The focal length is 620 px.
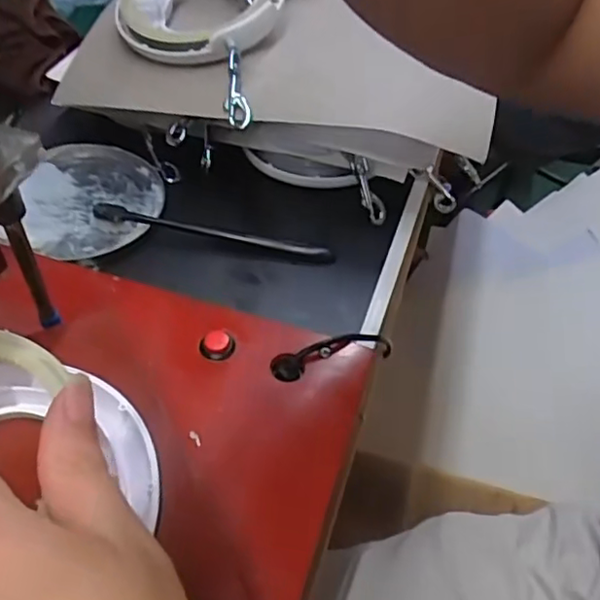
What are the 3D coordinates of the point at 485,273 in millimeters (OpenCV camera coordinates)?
(302, -43, 1024)

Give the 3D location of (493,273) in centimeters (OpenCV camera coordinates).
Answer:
(31.3, -4.3, 101.9)

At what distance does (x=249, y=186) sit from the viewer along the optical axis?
1.625 ft

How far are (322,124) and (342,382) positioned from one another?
19.2 centimetres

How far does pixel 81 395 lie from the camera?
0.208 metres

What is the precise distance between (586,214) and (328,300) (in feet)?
2.171

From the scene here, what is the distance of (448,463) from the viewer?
98.4 centimetres

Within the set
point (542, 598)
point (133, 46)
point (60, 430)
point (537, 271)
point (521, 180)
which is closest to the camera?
point (60, 430)

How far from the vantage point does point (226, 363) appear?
1.059ft

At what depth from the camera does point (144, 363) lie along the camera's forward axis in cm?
31.8

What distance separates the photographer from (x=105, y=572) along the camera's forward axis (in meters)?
0.163

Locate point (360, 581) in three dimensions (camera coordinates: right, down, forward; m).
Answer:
(0.039, 0.185, 0.413)

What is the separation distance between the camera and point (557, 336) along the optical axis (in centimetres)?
95.4

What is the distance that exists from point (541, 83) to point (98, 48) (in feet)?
1.178

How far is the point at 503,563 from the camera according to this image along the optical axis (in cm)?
43.2

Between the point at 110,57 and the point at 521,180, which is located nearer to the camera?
the point at 110,57

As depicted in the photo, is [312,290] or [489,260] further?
[489,260]

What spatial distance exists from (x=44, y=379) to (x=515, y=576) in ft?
1.101

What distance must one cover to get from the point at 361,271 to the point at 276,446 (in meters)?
0.179

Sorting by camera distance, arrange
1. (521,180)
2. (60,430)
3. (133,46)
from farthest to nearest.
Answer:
(521,180), (133,46), (60,430)

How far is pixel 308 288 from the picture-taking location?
427 mm

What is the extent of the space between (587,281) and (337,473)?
76.2cm

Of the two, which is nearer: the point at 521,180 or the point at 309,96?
the point at 309,96
